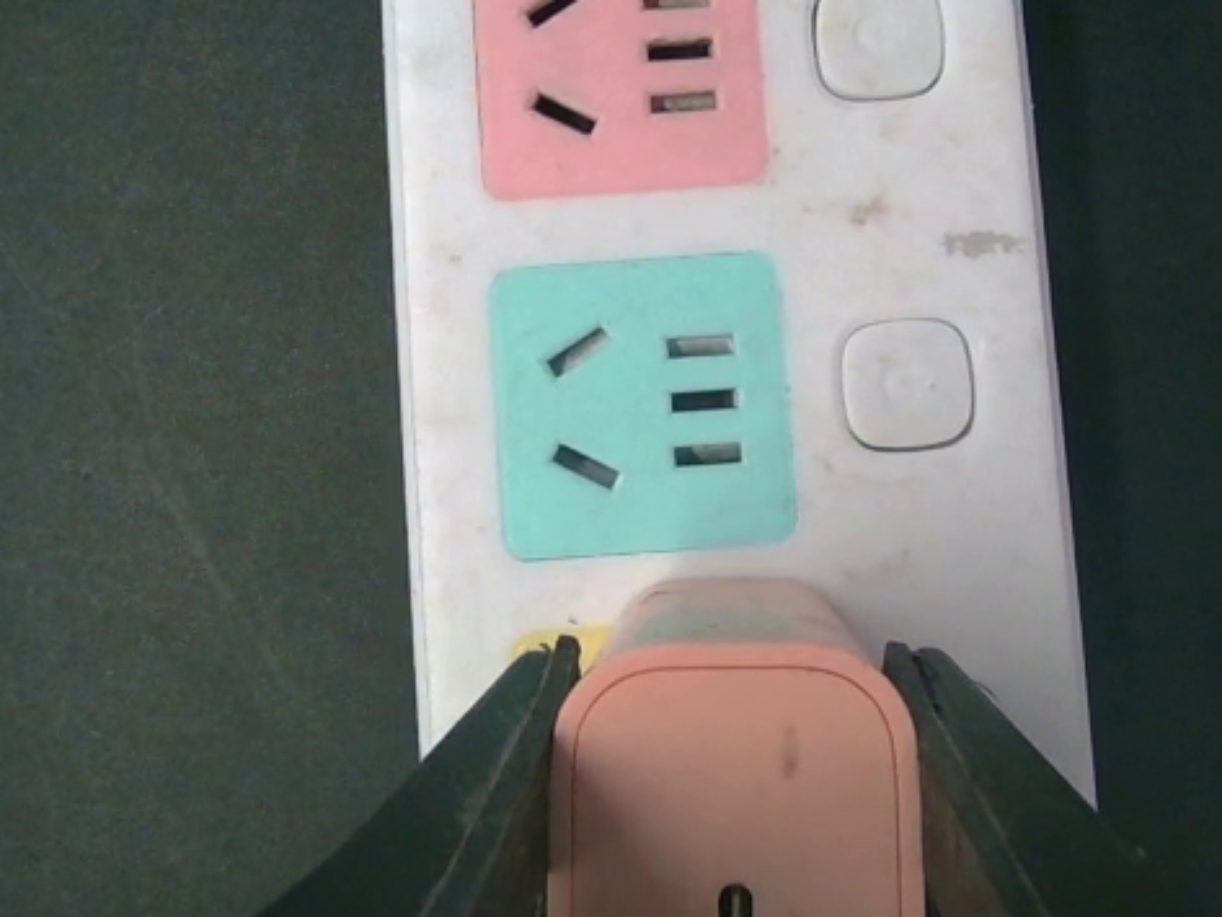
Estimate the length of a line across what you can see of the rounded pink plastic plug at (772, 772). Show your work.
Actual size ≈ 2.6 cm
Endpoints: (554, 772), (915, 772)
Size in pixels = 915 - 554 = 361 px
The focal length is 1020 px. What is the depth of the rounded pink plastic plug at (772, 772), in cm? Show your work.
Depth = focal length * actual size / size in pixels = 1020 * 2.6 / 361 = 7.3 cm
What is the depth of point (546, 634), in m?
0.117
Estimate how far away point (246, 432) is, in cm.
14.5
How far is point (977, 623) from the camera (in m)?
0.118
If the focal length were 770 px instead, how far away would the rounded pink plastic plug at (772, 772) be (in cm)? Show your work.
Depth = focal length * actual size / size in pixels = 770 * 2.6 / 361 = 5.5 cm
